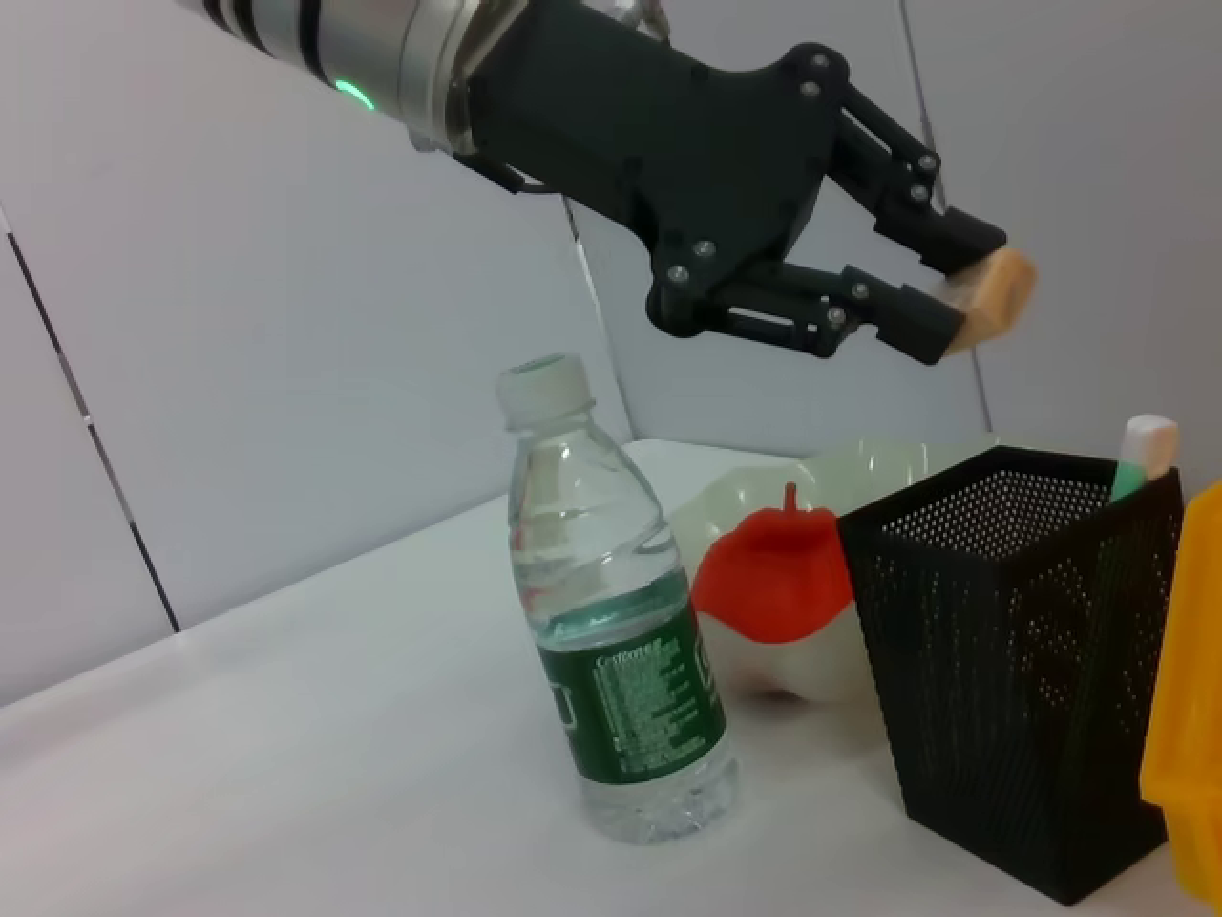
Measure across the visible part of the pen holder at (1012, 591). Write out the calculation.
Actual span ≈ 13.1 cm
Opposite edges: (991, 862), (1015, 450)
Span in the image = √((1015 − 991)² + (862 − 450)²) = 413 px
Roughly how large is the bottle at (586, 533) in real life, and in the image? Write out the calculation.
Actual span ≈ 17.8 cm
Opposite edges: (533, 363), (680, 836)
Span in the image = √((680 − 533)² + (836 − 363)²) = 495 px
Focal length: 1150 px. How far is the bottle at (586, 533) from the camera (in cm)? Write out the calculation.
Distance from the camera = focal length × actual span / span in the image = 1150 × 17.8 / 495 = 41.4 cm
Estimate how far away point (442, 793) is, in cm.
50.6
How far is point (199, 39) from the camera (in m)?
0.820
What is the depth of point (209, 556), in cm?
87.0
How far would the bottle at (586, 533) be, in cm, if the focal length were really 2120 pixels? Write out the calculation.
Distance from the camera = focal length × actual span / span in the image = 2120 × 17.8 / 495 = 76.2 cm
